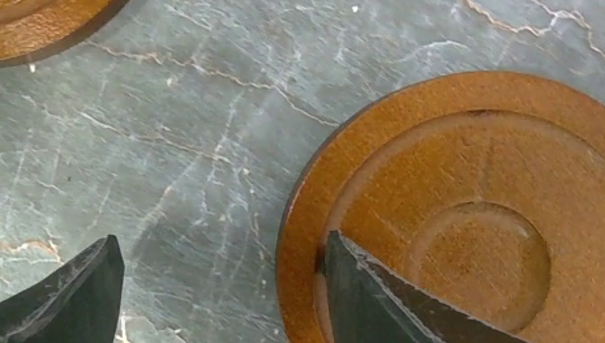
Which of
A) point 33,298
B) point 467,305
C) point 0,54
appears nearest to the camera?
point 33,298

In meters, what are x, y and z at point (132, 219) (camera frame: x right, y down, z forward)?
(-0.049, 0.014, 0.157)

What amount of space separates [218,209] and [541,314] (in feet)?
0.31

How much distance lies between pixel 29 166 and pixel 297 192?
77mm

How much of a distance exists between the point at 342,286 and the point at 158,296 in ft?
0.20

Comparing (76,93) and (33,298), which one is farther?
(76,93)

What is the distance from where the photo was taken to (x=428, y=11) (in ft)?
0.53

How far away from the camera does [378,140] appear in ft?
0.51

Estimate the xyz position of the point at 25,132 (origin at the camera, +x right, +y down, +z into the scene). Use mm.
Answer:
(-79, -11, 153)

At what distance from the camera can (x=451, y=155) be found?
158mm

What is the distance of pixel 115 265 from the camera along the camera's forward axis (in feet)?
0.44

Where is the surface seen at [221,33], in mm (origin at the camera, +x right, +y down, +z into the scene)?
(-23, -39, 157)

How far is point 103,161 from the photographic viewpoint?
156 millimetres

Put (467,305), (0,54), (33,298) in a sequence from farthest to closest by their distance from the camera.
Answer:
(467,305), (0,54), (33,298)

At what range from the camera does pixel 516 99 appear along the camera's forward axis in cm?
15.9

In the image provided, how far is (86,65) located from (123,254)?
0.181 ft

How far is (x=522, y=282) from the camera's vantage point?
6.37 inches

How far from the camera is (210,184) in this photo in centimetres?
15.9

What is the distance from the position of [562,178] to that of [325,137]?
0.211 ft

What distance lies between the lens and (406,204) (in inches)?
6.19

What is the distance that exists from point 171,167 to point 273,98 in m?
0.04

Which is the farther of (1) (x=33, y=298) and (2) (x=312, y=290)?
(2) (x=312, y=290)

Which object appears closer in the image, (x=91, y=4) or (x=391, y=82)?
(x=91, y=4)
